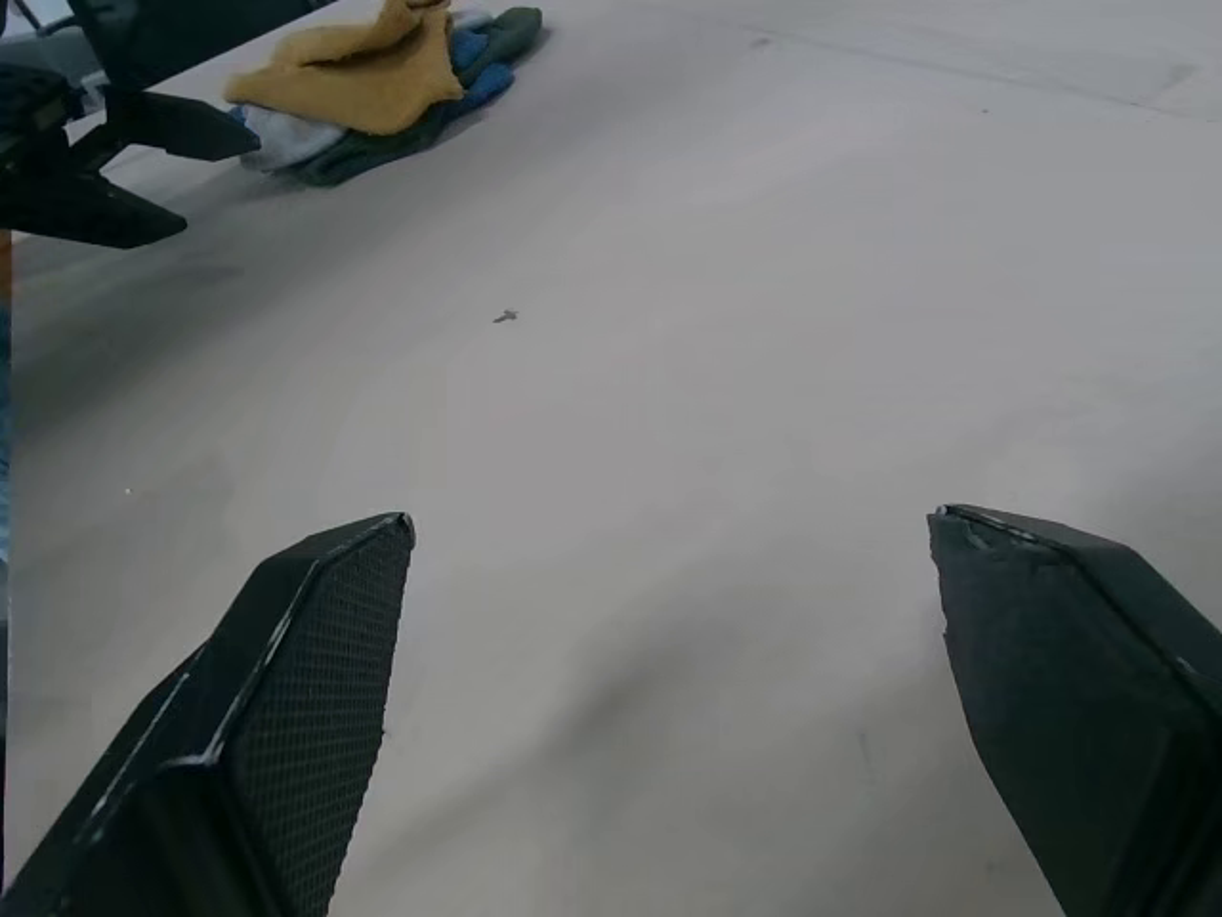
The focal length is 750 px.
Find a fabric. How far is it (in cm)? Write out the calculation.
Location: (291, 138)
Edges: (283, 166), (295, 116)
Apparent span = √((295 - 283)² + (166 - 116)²) = 51 px
Actual span ≈ 2.6 cm
Depth = focal length × actual span / apparent span = 750 × 2.6 / 51 = 38.2 cm
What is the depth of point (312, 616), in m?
0.07
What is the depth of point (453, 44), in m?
0.40
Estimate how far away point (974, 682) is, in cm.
8.5
